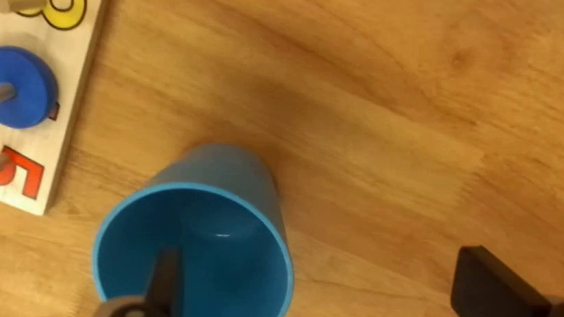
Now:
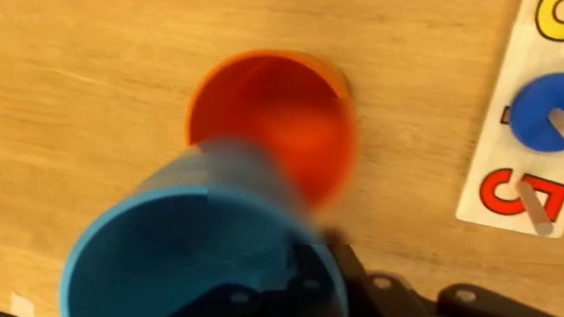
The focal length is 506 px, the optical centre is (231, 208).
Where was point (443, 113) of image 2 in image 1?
out of view
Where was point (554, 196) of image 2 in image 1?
[32, 174]
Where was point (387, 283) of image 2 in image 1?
on the gripper
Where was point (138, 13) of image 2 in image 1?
out of view
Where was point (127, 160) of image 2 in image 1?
out of view
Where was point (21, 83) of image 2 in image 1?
out of view
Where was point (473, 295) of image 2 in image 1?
on the gripper
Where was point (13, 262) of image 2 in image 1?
out of view
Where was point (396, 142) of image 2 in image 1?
out of view
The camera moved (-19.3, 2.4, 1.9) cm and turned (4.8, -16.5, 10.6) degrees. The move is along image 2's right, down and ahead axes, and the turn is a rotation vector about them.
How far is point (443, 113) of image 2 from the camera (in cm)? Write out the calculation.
Same point in image 1: out of view, so can't triangulate
Estimated depth ≈ 27.7 cm
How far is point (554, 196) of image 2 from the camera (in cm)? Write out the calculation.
Same point in image 1: (32, 174)
Lens distortion: small
Corrected for the turn = (32, 174) rotated by (-4.8, 16.5, -10.6) degrees = (187, 239)
Parallax in x = 187 − 554 = -367 px
Pixels from centre = 187 − 231 = -44 px
Depth = (focal length × move right − pixels from centre × move ahead) / parallax = (506 × (-19.3) − (-44) × 1.9) / (-367) = (-9765.8 − (-83.6)) / (-367) = -9682.2 / (-367) = 26.4 cm
